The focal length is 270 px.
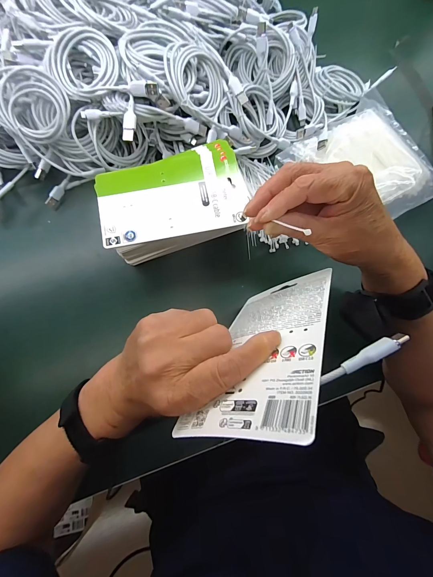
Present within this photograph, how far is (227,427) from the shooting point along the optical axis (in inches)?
6.09

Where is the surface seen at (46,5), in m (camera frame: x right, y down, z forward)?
(-0.210, -0.351, 0.330)

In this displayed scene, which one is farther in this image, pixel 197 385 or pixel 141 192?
pixel 141 192

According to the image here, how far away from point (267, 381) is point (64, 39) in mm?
432

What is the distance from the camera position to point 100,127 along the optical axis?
353mm

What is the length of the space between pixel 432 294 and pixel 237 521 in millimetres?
485

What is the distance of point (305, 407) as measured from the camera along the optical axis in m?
0.141

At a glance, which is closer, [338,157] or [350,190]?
[350,190]

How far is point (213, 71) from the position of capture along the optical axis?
0.350m

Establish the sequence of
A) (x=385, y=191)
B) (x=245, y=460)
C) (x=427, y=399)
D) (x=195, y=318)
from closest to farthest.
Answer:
(x=195, y=318), (x=427, y=399), (x=385, y=191), (x=245, y=460)

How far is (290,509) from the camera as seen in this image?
0.472 m

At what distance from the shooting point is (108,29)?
0.336 metres

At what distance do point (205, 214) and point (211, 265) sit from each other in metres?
0.084

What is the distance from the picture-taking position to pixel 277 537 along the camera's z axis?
45.4cm

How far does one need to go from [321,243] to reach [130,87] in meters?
0.278

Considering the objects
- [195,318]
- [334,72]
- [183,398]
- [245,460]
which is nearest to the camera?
[183,398]

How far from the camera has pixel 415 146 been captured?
1.378ft

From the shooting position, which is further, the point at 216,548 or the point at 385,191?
the point at 216,548

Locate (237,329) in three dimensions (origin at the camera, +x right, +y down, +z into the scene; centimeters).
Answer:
(2.0, 3.8, 24.6)

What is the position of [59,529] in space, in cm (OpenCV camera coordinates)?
(-38.7, 59.6, 65.8)

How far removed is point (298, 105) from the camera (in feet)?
1.336

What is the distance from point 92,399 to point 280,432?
0.580ft

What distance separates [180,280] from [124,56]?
0.277 metres
